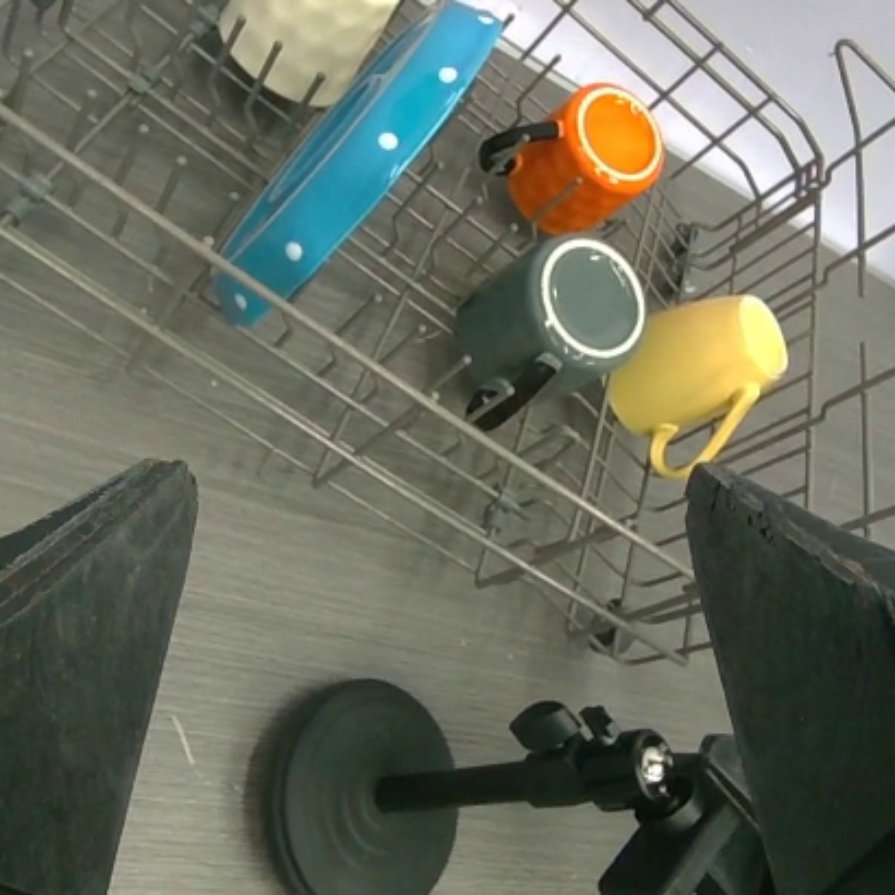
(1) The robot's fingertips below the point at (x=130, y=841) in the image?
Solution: no
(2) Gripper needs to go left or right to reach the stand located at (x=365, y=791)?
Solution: left
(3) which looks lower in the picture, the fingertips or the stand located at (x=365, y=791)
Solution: the stand located at (x=365, y=791)
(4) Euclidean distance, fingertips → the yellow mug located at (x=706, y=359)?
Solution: 41.9 cm
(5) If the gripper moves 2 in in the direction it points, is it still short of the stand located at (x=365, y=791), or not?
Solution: no
